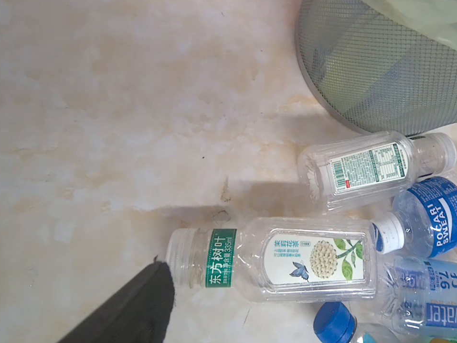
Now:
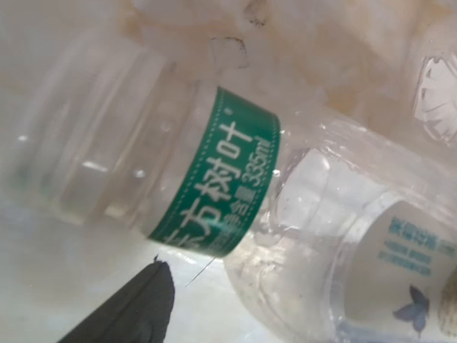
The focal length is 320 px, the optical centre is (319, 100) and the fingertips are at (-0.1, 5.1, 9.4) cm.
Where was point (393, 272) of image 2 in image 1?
[283, 260]
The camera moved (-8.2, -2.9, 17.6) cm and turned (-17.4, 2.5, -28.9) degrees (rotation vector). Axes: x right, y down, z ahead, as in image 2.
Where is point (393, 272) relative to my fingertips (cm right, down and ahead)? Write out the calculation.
Same point in image 1: (283, 260)
Lens distortion: small, but non-square pixels can throw off triangulation
Estimated depth ≈ 8.1 cm
Right of the camera ≈ 1.9 cm
Down from the camera ≈ 4.1 cm
From the fingertips = (right, down, depth) - fingertips = (1.9, 4.1, 8.1) - (-0.1, 5.1, 9.4) = (2.0, -1.0, -1.3) cm
Would closing now pinch that exact spot? maybe
